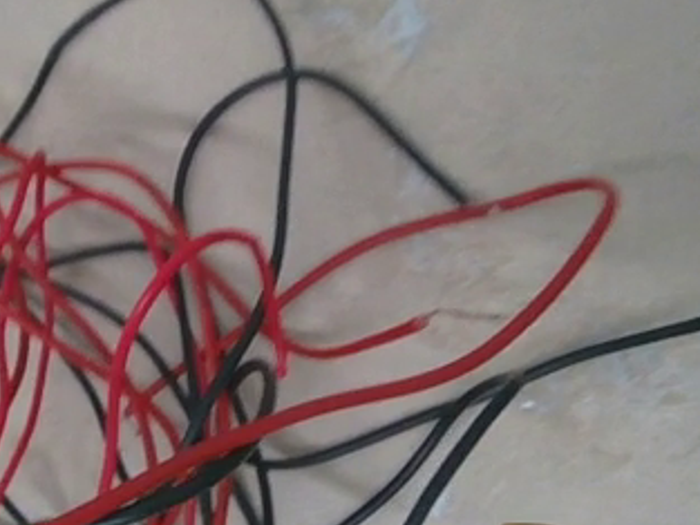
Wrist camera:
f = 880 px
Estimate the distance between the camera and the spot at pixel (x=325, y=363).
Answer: 9.8 inches
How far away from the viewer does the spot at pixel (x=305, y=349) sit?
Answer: 9.8 inches
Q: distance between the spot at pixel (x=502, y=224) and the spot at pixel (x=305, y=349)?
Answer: 2.5 inches
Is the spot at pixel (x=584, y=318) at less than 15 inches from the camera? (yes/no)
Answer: Yes
